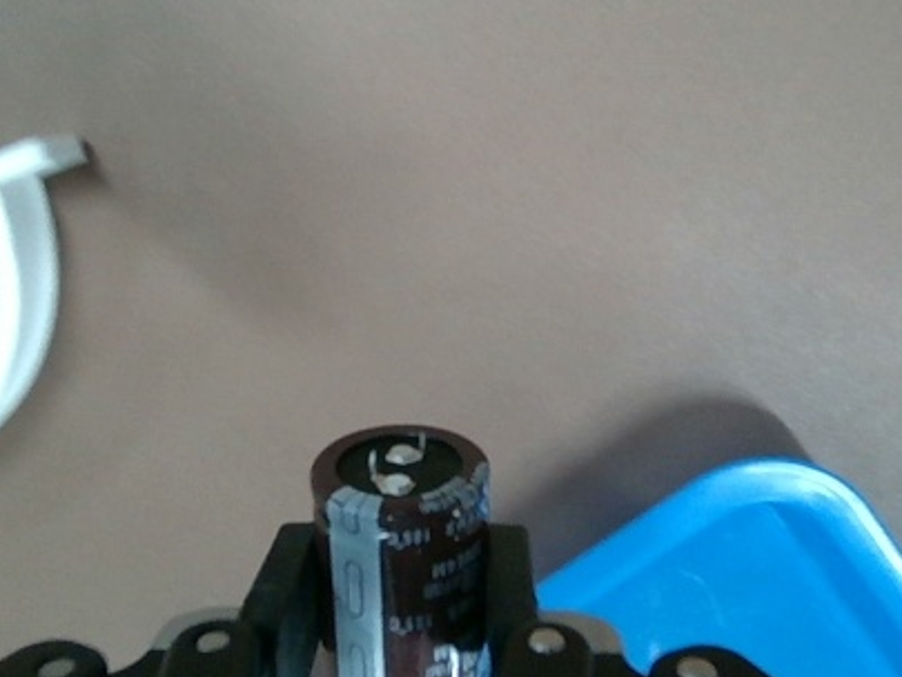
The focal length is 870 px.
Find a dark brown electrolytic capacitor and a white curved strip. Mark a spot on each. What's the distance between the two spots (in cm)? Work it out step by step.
Dark brown electrolytic capacitor: at (402, 557), depth ≈ 13.3 cm
White curved strip: at (1, 339), depth ≈ 25.8 cm
Offset in the image plane ≈ 13.0 cm
Depth offset = 25.8 − 13.3 = 12.5 cm
Total distance = √(offset in the image plane² + depth offset²) = √(13.0² + 12.5²) = 18.0 cm
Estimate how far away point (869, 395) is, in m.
0.276
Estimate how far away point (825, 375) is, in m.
0.276
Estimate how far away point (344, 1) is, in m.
0.258
